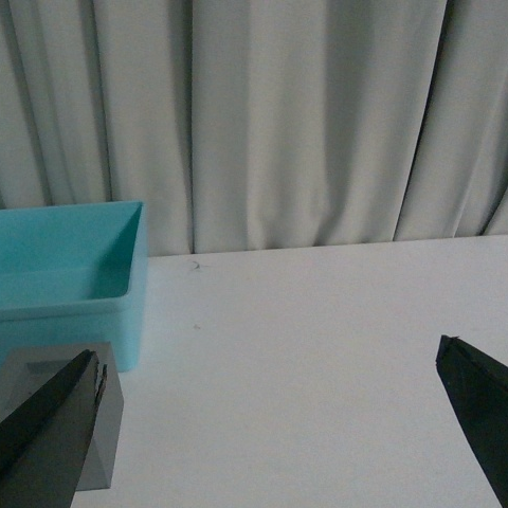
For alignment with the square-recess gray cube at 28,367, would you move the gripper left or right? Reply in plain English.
To grasp the square-recess gray cube at 28,367, the jaws have to slide left.

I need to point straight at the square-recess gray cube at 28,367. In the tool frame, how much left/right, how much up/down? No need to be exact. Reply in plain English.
To line the gripper up with the square-recess gray cube at 28,367 in its own frame, it should move 0.17 metres left and 0.19 metres down.

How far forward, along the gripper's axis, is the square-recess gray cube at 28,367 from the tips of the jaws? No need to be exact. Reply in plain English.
The forward offset of the square-recess gray cube at 28,367 from the gripper's fingertips along the gripper's pointing direction is 0.18 metres.

